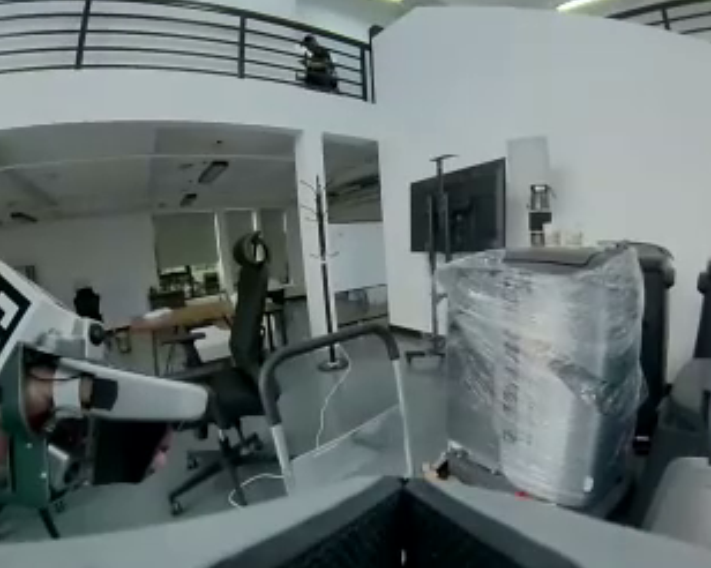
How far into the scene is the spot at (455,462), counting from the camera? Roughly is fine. Estimated at 128 cm.
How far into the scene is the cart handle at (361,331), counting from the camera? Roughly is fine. Estimated at 113 cm.
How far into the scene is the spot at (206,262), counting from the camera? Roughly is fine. Estimated at 698 cm.
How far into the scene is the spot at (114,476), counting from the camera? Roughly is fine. Estimated at 23 cm.
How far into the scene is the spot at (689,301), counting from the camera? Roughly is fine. Estimated at 159 cm.
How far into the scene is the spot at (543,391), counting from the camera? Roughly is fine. Estimated at 95 cm.
